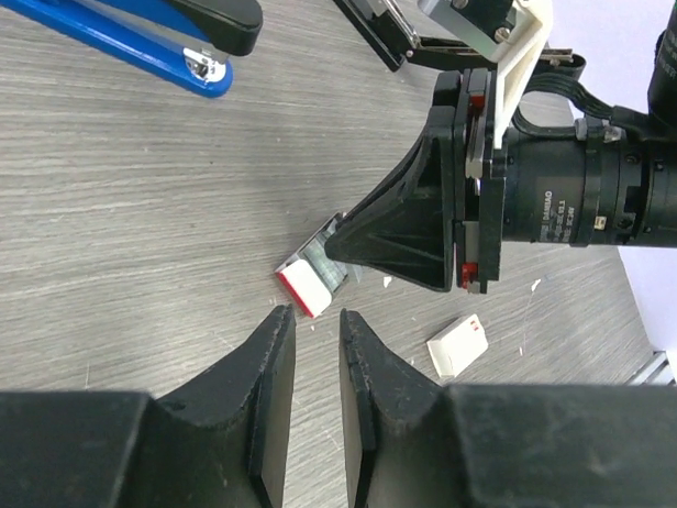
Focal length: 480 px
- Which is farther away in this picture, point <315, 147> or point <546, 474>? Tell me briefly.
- Point <315, 147>, I'd say.
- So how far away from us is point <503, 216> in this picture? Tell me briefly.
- 22.1 cm or so.
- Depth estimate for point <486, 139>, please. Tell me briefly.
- Somewhere near 19.9 cm.
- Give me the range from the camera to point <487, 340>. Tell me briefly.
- About 42.9 cm.
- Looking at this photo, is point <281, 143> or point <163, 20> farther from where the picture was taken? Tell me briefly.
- That's point <281, 143>.
